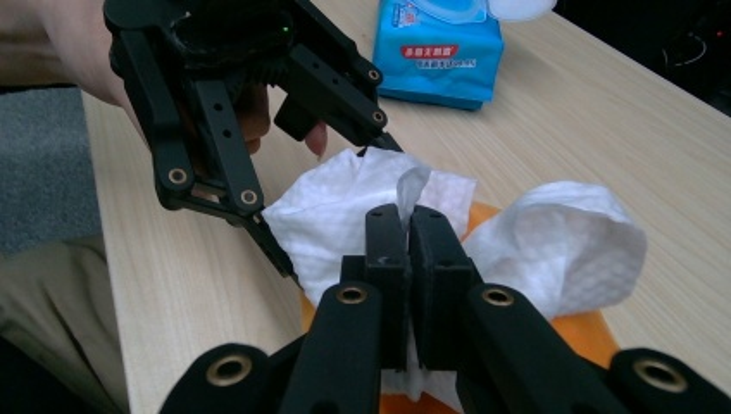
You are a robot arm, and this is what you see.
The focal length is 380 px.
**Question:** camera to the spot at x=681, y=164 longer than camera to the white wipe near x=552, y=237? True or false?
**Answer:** true

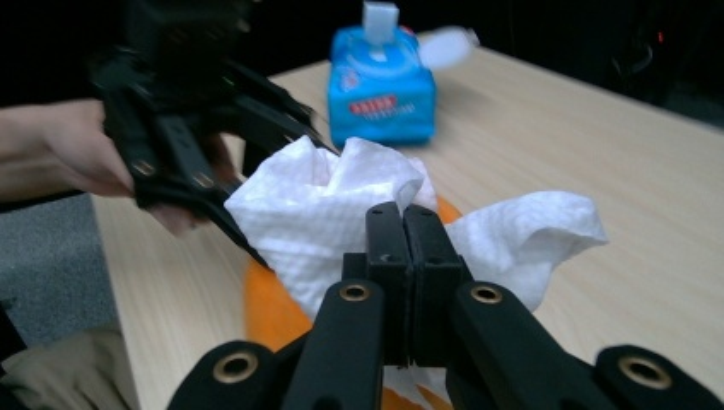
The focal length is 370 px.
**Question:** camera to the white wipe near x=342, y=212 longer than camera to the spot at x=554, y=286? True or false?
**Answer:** false

